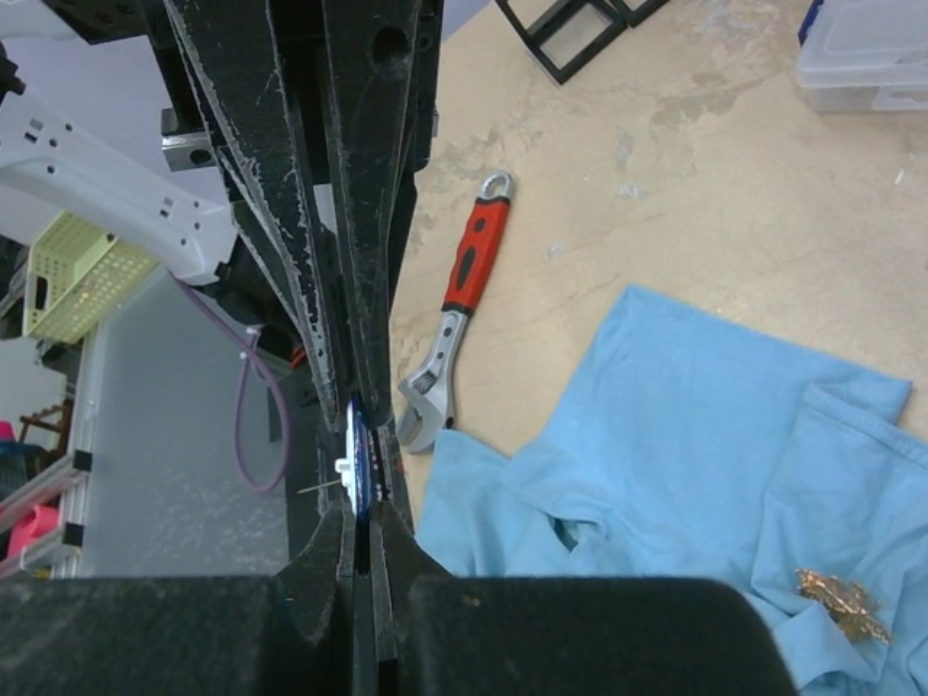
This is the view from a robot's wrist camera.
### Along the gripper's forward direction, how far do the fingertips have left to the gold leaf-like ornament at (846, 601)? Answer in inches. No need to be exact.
2

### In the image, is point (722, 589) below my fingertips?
yes

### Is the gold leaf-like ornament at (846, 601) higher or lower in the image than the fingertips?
lower

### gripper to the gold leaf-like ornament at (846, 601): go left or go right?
right

